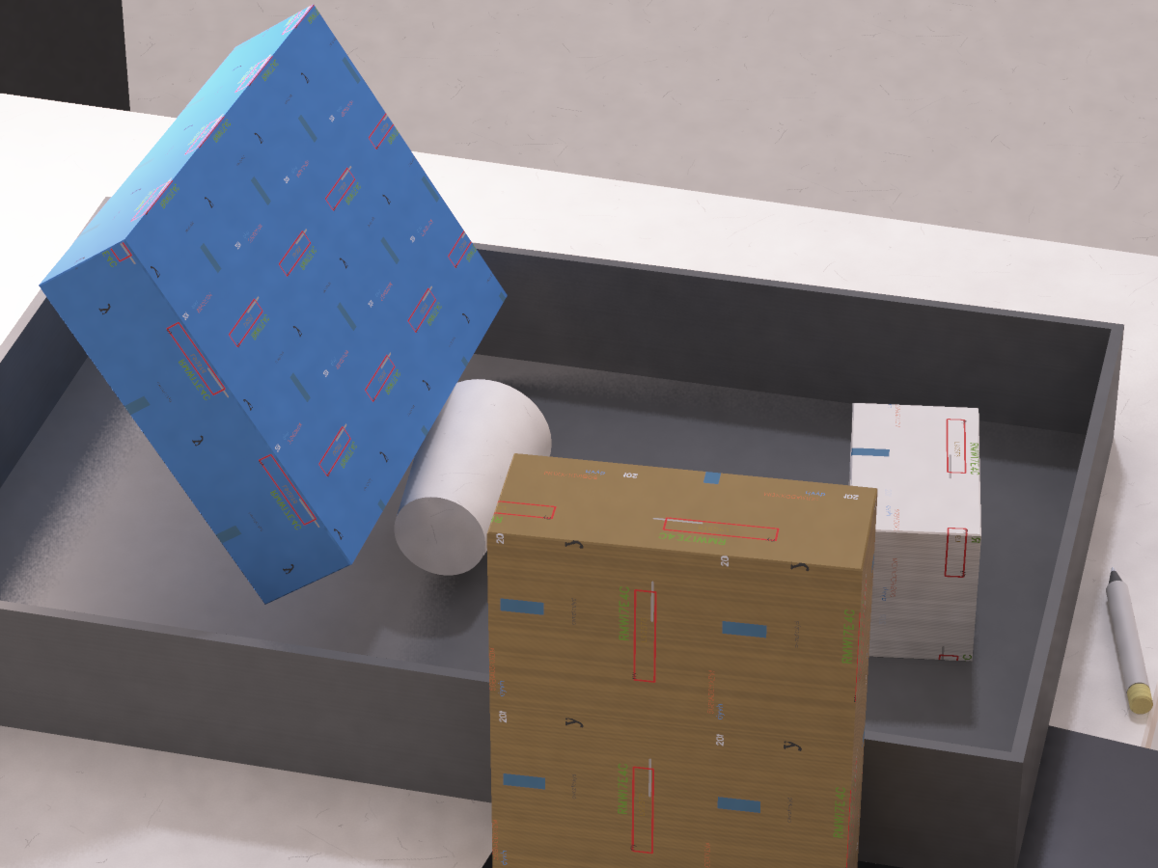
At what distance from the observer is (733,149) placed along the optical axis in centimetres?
414.4

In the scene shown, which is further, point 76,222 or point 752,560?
point 76,222

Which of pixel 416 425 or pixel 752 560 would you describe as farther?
pixel 416 425

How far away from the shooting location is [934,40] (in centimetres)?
436.2

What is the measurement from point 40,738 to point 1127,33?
276.0 cm

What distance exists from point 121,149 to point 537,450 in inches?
19.74

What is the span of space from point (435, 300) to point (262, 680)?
11.74 inches

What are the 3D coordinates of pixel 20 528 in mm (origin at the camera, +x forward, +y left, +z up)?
(2005, 305, -52)

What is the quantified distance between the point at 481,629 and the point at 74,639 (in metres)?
0.226

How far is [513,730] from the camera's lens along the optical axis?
166.9 centimetres

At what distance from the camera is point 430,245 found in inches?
80.30

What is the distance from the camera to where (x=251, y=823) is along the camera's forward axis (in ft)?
5.910

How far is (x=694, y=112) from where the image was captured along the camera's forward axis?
4.216m

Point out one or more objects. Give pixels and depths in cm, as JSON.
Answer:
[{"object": "box", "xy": [922, 526], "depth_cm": 186.6}]

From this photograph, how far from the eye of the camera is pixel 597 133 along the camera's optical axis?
417.4cm

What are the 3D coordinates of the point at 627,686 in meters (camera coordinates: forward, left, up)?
(1.644, -0.022, -0.113)

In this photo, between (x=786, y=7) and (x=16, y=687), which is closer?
(x=16, y=687)

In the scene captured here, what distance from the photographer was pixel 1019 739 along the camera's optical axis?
173.6cm
